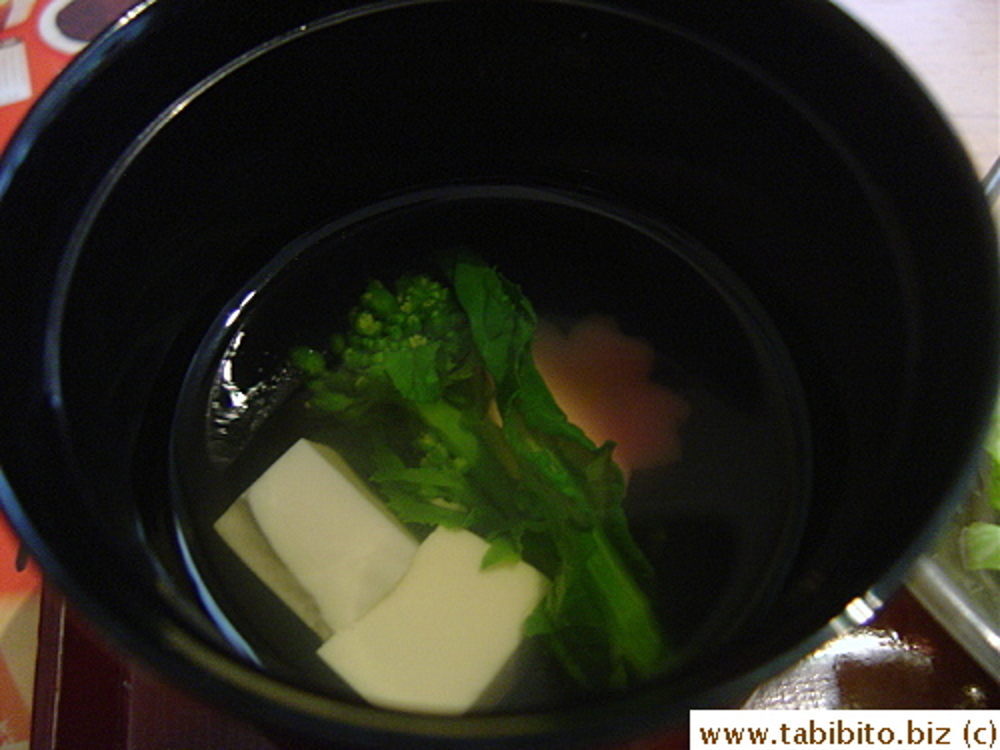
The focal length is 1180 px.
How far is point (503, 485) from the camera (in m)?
0.138
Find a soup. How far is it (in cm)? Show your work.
Pixel: (595, 367)
Edges: (181, 487), (805, 433)
Apparent size = √((805 − 181)² + (487 − 433)²) = 626 px
Actual size ≈ 7.8 cm
Depth = focal length × actual size ÷ apparent size = 1180 × 7.8 ÷ 626 = 14.7 cm
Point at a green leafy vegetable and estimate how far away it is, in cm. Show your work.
Pixel: (493, 459)
Edges: (369, 287), (657, 671)
Apparent size = √((657 − 369)² + (671 − 287)²) = 480 px
Actual size ≈ 5.7 cm
Depth = focal length × actual size ÷ apparent size = 1180 × 5.7 ÷ 480 = 14.0 cm
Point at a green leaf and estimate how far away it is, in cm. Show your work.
Pixel: (495, 315)
Edges: (471, 261), (515, 365)
Apparent size = √((515 − 471)² + (365 − 261)²) = 113 px
Actual size ≈ 1.4 cm
Depth = focal length × actual size ÷ apparent size = 1180 × 1.4 ÷ 113 = 14.6 cm
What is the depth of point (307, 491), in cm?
13.8
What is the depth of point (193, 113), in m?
0.132
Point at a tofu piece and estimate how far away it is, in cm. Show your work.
Pixel: (439, 629)
Edges: (355, 689), (529, 565)
Apparent size = √((529 − 355)² + (689 − 565)²) = 214 px
Actual size ≈ 2.3 cm
Depth = focal length × actual size ÷ apparent size = 1180 × 2.3 ÷ 214 = 12.7 cm
